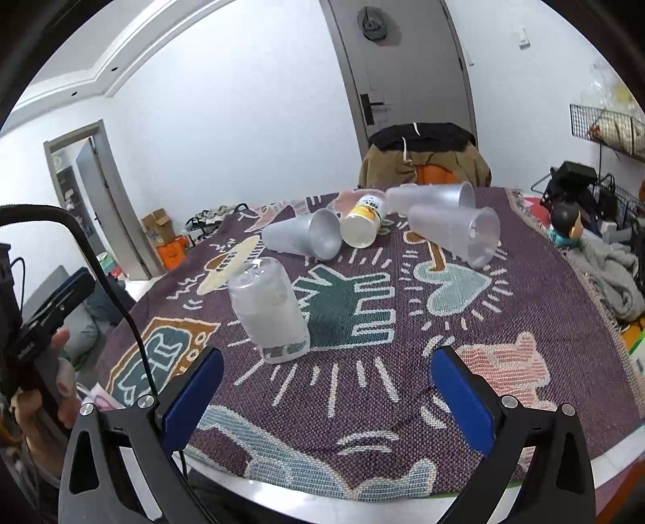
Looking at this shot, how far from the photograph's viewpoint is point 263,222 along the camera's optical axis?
25.52 inches

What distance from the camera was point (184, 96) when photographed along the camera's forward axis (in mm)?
1455

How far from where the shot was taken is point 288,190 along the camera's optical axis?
190.4cm

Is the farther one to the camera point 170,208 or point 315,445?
point 170,208

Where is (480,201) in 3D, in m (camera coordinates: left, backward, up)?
(-0.344, -0.460, 0.169)

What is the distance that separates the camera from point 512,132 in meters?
0.851

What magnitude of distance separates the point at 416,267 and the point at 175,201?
2554mm

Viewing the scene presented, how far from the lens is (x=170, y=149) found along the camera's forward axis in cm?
177.0

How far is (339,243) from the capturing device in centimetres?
43.4

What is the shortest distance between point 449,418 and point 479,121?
1.845m

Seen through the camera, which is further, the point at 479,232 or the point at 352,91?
the point at 352,91

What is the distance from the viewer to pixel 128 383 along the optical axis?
0.267 m

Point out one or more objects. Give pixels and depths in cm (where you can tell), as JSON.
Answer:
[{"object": "clear plastic cup", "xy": [268, 308]}, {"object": "grey cloth", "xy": [609, 274]}, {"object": "yellow-labelled paper cup", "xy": [363, 222], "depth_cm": 40.2}]

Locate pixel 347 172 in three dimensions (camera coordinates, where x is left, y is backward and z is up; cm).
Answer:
(-15.9, -174.4, 78.5)

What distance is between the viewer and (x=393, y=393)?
0.202 metres

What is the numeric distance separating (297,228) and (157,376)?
321 millimetres

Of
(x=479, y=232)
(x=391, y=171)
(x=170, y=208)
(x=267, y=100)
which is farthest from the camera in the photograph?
(x=170, y=208)

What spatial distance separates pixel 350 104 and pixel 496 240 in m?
1.597
